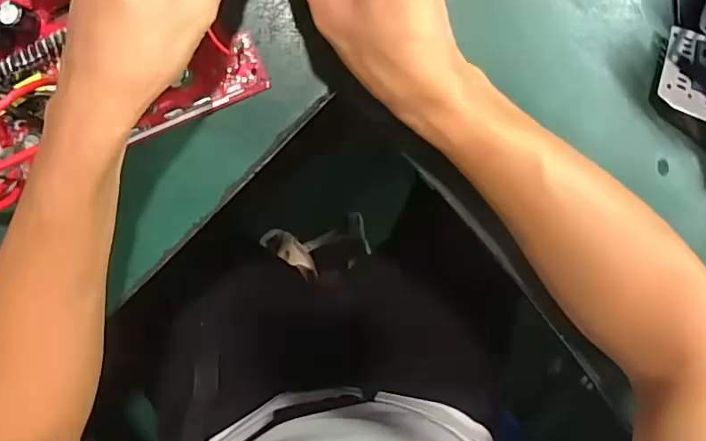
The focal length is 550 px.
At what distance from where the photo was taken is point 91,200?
23.5 centimetres

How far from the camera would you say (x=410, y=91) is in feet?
0.860

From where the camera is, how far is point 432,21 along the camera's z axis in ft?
0.815

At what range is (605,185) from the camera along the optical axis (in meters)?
0.280

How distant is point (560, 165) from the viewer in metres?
0.271

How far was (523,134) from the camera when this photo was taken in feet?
0.886

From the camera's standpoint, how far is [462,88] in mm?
274
